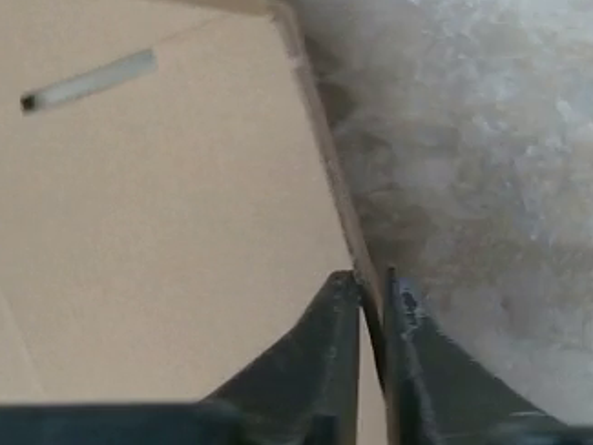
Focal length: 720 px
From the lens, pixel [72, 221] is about 0.207 m away.
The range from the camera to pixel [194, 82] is 0.178 m.
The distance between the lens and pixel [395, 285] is 0.132 m.
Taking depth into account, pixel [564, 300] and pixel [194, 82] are 0.103 m apart.
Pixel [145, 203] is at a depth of 0.195 m.
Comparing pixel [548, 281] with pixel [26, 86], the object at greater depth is pixel [26, 86].
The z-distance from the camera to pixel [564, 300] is 0.163 m.
